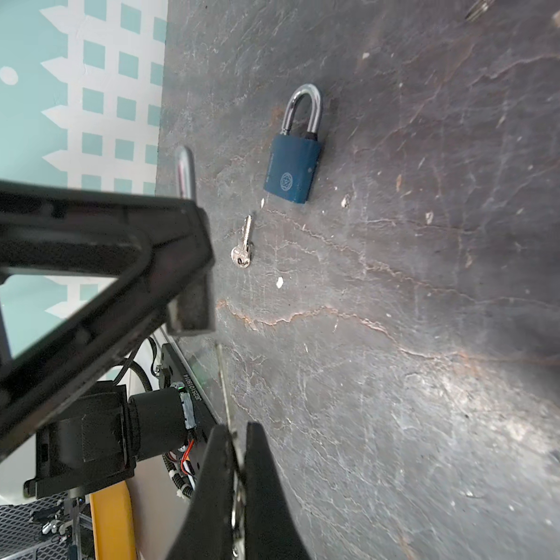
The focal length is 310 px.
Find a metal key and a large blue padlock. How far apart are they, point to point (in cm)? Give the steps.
Metal key: at (242, 251), depth ≈ 25.7 cm
Large blue padlock: at (295, 150), depth ≈ 18.7 cm
Gap in the image plane ≈ 6.1 cm
Depth gap = 25.7 − 18.7 = 7.0 cm
Total distance = √(gap in the image plane² + depth gap²) = √(6.1² + 7.0²) = 9.3 cm
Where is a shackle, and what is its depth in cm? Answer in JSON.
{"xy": [308, 90], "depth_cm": 18.2}
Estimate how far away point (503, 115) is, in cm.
11.1
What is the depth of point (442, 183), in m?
0.13
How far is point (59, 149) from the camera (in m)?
0.49
